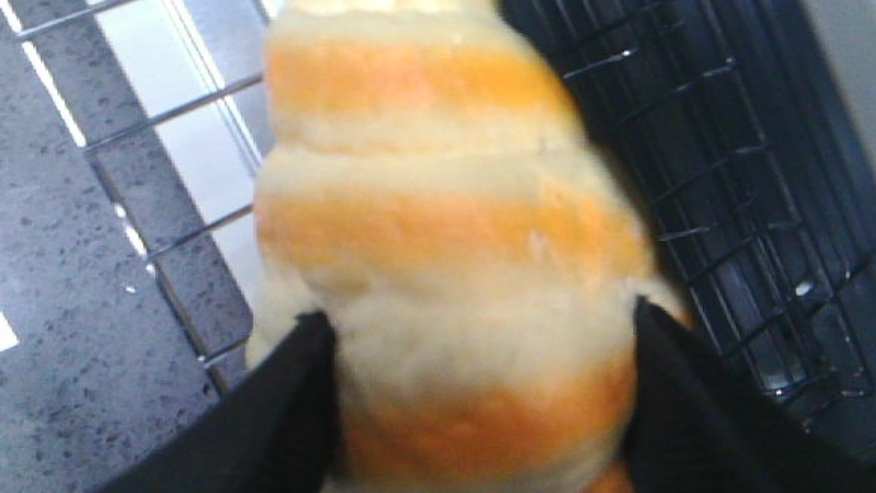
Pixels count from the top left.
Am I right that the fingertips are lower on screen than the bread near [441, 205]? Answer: yes
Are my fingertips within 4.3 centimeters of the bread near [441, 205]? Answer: yes
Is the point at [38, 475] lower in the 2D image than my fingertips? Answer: yes
